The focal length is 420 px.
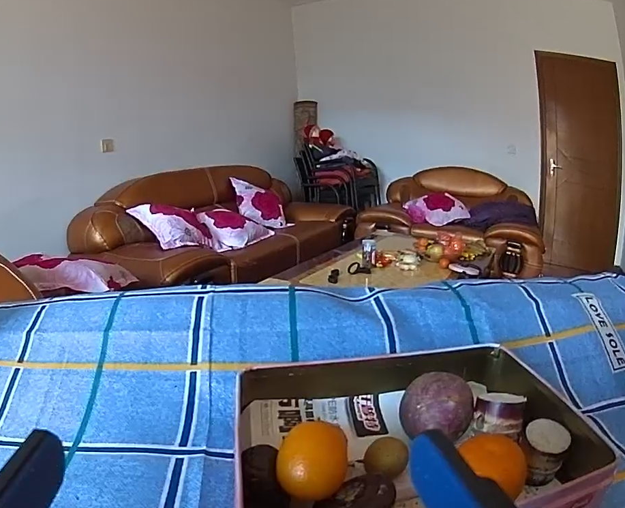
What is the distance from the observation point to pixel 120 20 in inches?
97.39

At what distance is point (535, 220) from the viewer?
3.207m

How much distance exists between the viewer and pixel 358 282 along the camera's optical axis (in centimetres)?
165.4

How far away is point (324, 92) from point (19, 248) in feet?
11.692

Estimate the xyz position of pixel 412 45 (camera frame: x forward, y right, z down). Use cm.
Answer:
(399.3, 113.6, -223.3)

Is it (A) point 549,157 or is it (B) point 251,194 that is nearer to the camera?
(B) point 251,194

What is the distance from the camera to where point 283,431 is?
0.864 feet

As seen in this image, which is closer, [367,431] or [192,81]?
[367,431]

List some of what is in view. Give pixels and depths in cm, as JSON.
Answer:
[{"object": "purple passion fruit", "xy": [437, 404], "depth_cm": 23.3}, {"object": "blue checked tabletop", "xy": [110, 365], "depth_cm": 30.0}, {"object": "small brown fruit", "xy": [386, 454], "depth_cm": 22.0}]

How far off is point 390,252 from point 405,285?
433mm

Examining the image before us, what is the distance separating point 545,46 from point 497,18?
0.558 metres

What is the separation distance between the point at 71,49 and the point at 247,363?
2.777 metres

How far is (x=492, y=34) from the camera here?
3.624m

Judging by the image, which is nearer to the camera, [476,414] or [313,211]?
[476,414]

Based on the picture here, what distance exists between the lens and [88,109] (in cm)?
235.2

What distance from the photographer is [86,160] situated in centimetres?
237.6

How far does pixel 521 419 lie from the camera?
0.223 meters

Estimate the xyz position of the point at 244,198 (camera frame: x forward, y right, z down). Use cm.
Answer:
(311.9, -50.6, -42.8)
